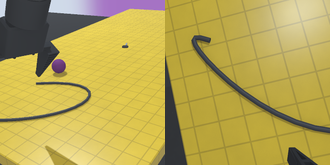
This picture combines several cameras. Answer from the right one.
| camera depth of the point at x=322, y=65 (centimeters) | 25.9 |
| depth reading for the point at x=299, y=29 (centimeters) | 26.3 |
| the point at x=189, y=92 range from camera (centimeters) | 25.1 |
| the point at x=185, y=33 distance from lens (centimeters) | 25.8 |
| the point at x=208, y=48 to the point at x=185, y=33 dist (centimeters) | 3.9 |
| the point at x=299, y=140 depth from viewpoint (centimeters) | 24.9 |
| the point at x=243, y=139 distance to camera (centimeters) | 24.7 |
